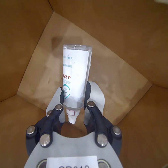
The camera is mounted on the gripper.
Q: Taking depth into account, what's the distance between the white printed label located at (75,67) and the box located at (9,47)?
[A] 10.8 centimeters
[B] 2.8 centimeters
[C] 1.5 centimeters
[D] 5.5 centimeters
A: A
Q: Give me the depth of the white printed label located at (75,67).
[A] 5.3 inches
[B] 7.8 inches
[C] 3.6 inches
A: C
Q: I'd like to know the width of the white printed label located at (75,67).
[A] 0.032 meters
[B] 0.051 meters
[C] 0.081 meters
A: A
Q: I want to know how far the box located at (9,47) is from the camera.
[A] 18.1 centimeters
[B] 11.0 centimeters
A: B
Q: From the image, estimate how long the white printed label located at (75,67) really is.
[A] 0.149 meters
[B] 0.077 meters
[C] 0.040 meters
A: B
